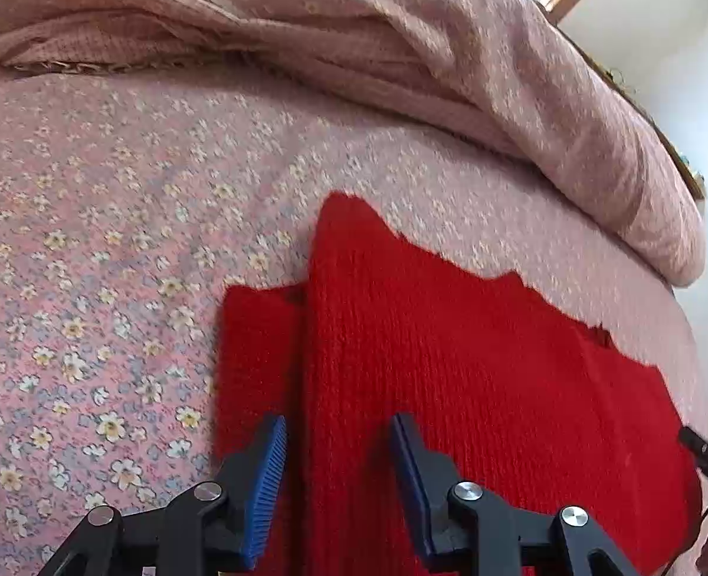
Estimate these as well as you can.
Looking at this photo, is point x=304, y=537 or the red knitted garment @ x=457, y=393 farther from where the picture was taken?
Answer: The red knitted garment @ x=457, y=393
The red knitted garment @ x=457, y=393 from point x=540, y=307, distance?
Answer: ~13.9 cm
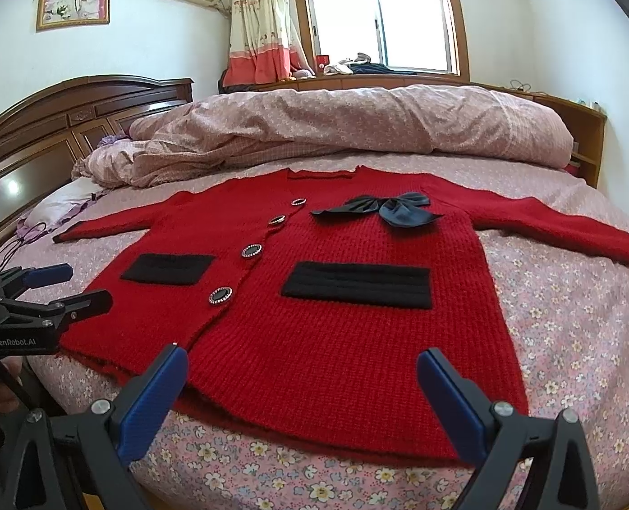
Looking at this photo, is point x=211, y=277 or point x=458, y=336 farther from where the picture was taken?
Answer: Point x=211, y=277
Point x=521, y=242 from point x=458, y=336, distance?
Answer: ~17.9 cm
